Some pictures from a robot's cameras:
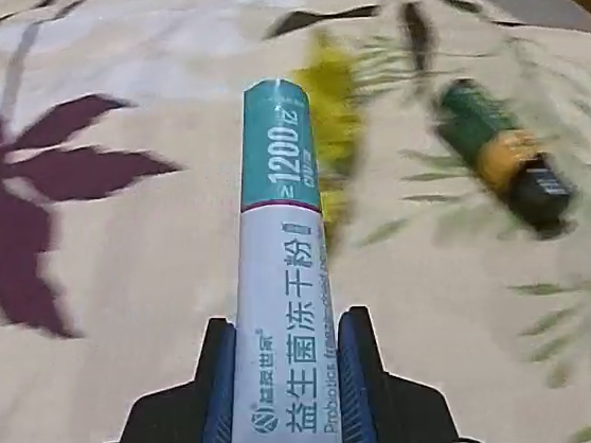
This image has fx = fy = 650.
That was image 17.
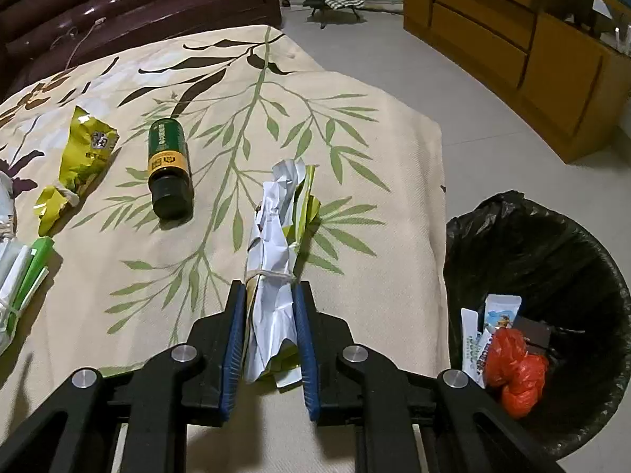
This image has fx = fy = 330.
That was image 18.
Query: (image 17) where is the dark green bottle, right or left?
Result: right
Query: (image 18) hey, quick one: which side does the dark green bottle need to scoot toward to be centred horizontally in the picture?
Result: right
